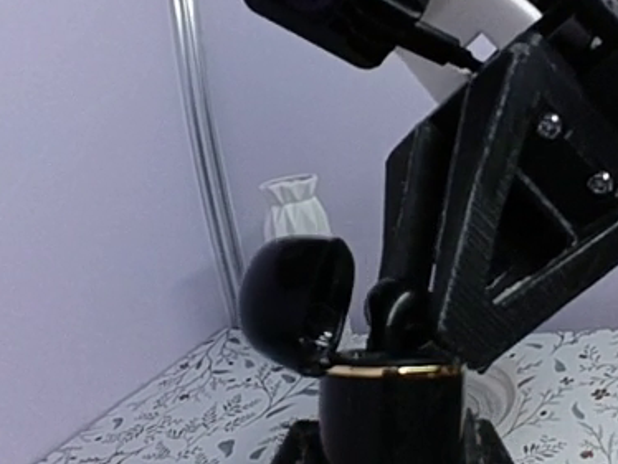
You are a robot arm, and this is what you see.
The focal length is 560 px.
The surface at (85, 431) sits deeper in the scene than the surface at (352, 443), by 556 millimetres.
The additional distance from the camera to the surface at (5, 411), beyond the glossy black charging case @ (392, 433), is 478 millimetres.
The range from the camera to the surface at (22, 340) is 581 millimetres.
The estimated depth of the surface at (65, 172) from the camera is 643 millimetres.
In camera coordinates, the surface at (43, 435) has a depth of 591 millimetres.
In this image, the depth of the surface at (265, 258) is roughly 84 millimetres.
